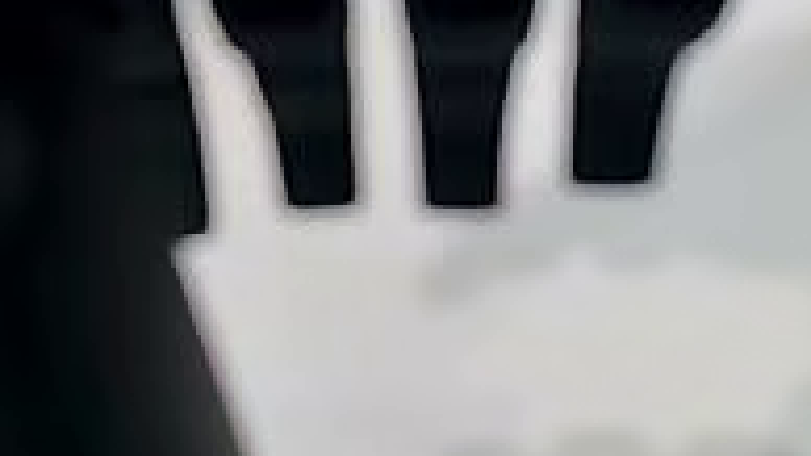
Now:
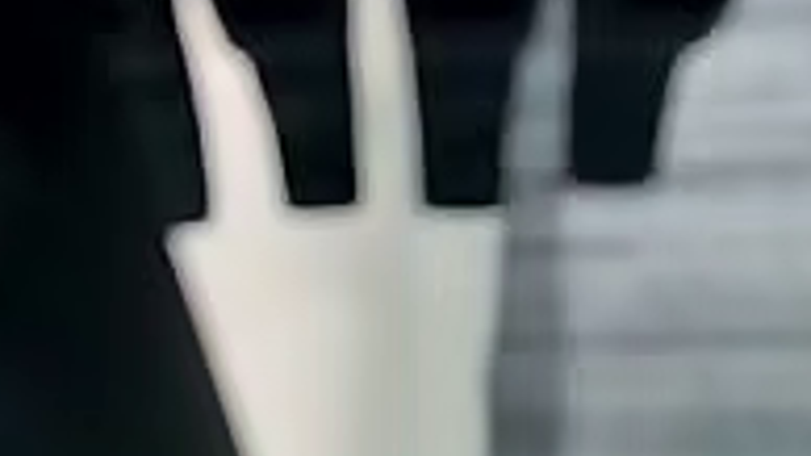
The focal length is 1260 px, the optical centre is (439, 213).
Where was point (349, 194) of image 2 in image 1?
on the gripper
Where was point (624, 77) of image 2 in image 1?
on the gripper
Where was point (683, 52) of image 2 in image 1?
on the gripper
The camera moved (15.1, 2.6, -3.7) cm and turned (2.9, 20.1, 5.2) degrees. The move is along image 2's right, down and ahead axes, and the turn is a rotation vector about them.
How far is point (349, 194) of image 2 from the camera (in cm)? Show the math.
Match in image 1: it moves with the camera, so can't triangulate
Estimated depth ~ 13.5 cm
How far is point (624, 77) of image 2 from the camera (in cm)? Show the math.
Match in image 1: it moves with the camera, so can't triangulate
Estimated depth ~ 12.0 cm
